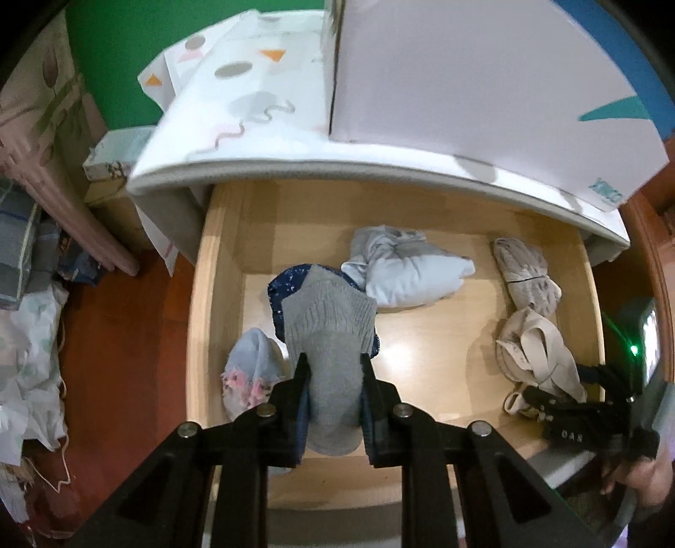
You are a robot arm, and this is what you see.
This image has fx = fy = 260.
point (336, 98) z-depth: 95 mm
point (247, 171) ↔ point (363, 90) distance: 70 mm
range to point (408, 291): 210 mm
farther from lens, point (247, 171) or point (255, 185): point (255, 185)
lens-to-point (438, 373) distance: 235 mm
point (363, 90) depth from viewpoint: 91 mm
point (348, 138) z-depth: 120 mm
